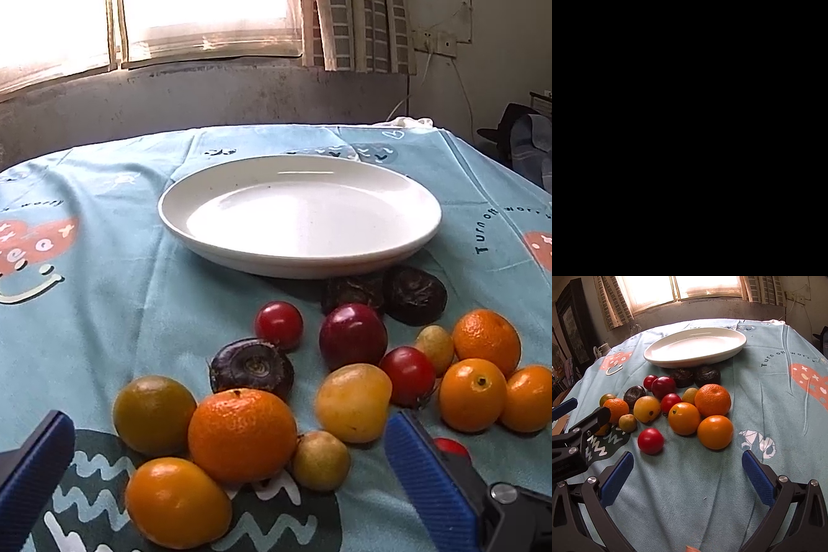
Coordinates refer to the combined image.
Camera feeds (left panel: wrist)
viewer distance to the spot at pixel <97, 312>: 24 cm.
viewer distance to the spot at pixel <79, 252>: 30 cm.
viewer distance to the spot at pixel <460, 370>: 17 cm.
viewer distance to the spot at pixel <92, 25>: 84 cm.
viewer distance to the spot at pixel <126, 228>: 34 cm.
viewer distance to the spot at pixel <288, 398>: 19 cm.
